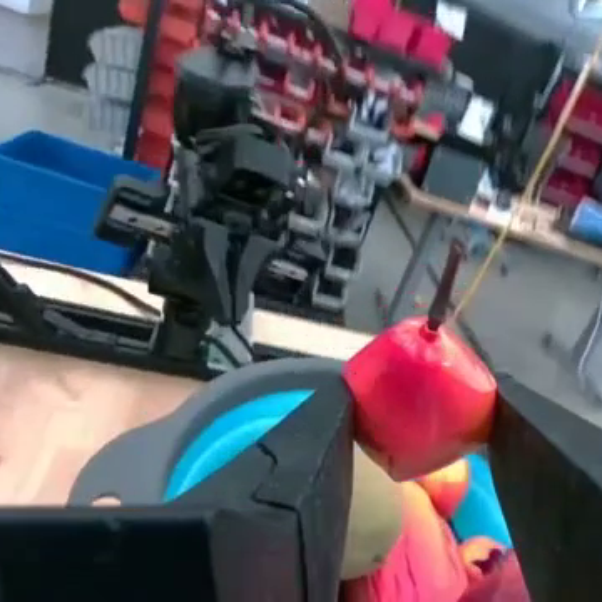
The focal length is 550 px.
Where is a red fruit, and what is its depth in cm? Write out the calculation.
Position in the image: (418, 377)
Edge pixels: (372, 343), (464, 453)
Apparent size = sqrt((464 - 372)^2 + (453 - 343)^2) = 143 px
Real size ≈ 2.5 cm
Distance = focal length * real size / apparent size = 550 * 2.5 / 143 = 9.6 cm
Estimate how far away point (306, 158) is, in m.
2.10
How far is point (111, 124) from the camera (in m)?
2.39
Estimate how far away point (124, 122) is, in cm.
239.5
